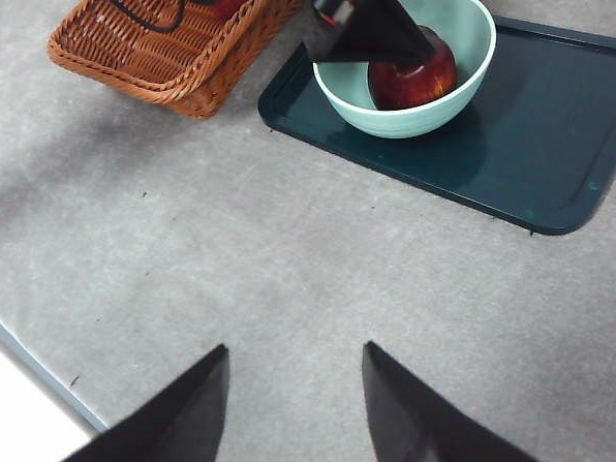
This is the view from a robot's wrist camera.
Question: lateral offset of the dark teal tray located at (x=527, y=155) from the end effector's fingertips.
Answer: right by 15.7 centimeters

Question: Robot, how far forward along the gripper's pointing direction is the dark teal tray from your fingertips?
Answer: 21.3 centimeters

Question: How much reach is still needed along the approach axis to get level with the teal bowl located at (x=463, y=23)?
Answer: 25.6 centimeters

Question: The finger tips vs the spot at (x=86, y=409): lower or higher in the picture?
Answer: higher

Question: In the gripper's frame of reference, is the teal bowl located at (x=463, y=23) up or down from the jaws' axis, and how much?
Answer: up by 9.9 centimeters

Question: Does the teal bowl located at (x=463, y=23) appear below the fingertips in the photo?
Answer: no

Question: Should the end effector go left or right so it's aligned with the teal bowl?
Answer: right

